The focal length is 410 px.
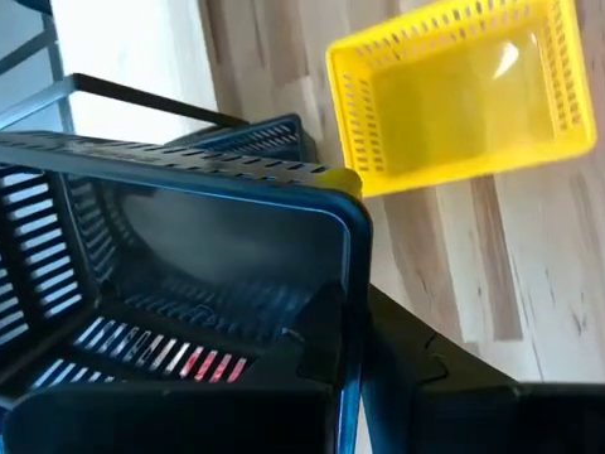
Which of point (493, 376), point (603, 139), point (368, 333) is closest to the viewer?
point (493, 376)

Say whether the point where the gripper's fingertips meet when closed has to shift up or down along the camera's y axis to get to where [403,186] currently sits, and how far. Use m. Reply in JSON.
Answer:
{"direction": "up", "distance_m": 0.049}

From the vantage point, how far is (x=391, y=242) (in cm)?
34.6

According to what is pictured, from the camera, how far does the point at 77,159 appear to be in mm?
97

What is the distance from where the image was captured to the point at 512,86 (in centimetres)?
29.0

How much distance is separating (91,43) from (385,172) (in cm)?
34.3

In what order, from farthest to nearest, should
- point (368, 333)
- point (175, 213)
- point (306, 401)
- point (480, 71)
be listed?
point (480, 71)
point (175, 213)
point (368, 333)
point (306, 401)

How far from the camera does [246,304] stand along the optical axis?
158 mm

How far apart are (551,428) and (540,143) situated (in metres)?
0.30

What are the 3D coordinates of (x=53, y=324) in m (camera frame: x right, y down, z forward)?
(-0.101, 0.040, 0.168)

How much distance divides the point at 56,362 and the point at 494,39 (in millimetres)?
330

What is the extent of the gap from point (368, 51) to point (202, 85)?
159mm

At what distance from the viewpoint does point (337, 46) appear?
0.959ft

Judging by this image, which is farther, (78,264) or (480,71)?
(480,71)

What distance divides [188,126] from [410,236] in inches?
8.92

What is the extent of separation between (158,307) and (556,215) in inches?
10.65

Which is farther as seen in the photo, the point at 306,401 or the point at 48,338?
the point at 48,338

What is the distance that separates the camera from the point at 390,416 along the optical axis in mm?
71

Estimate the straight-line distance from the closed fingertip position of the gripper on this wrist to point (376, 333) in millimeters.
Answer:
32

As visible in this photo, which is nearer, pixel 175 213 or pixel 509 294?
pixel 175 213

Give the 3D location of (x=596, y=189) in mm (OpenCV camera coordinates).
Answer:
(203, -26, 271)

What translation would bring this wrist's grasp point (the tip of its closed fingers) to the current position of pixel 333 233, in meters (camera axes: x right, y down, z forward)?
(-0.004, -0.018, 0.021)

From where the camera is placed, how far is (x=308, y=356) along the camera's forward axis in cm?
6.6

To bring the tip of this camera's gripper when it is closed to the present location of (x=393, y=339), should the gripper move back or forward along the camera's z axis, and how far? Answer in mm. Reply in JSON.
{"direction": "back", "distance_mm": 37}

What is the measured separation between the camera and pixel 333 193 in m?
0.08

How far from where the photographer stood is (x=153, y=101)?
0.29 meters

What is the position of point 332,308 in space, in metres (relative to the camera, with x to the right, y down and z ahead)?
(0.006, 0.017, 0.086)
